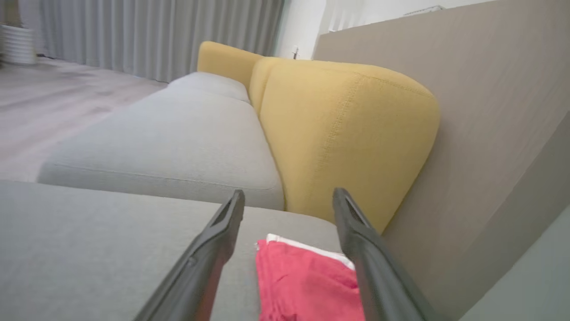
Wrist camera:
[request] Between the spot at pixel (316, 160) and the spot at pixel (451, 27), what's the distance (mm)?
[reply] 522 mm.
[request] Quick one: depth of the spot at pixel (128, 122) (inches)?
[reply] 24.9 in.
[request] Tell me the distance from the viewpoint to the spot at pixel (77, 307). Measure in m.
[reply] 0.186 m.
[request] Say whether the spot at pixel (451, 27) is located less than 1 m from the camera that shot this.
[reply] Yes.
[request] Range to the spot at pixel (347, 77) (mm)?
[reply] 494 mm.
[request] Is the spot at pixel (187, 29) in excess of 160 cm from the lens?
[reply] Yes.
